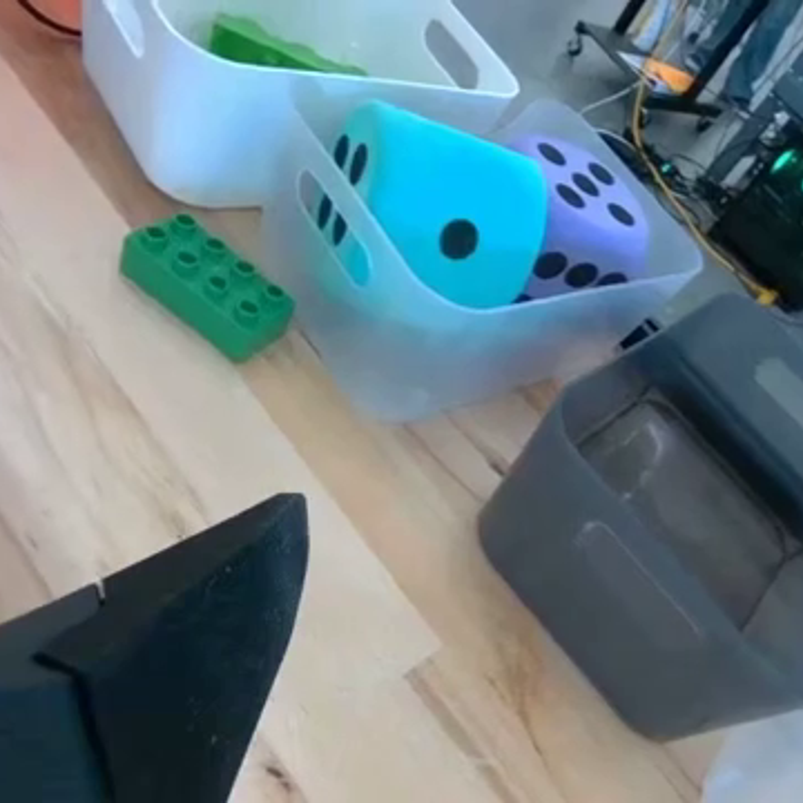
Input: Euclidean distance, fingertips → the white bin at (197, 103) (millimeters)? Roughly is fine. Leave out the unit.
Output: 275
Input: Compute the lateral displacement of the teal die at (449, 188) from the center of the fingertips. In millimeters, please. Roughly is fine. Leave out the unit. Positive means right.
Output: -34
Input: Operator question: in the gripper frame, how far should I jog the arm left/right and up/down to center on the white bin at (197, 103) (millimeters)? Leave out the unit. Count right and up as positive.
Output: [-139, 67]
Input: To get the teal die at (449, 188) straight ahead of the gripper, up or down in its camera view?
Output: up
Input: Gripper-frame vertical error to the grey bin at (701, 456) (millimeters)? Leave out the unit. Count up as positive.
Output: -119
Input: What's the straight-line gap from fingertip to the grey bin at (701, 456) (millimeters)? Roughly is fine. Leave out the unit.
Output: 324
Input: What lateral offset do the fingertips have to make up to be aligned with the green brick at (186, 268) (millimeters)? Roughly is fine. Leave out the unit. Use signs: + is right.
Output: -139
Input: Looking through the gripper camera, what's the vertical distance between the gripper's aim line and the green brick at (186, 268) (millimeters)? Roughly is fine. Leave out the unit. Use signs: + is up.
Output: 5
